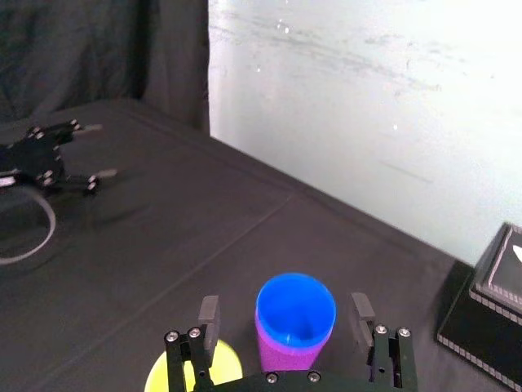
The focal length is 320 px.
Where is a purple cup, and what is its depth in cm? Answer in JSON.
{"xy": [294, 305], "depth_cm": 30.0}
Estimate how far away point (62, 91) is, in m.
0.74
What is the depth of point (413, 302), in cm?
37.9
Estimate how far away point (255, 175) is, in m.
0.58
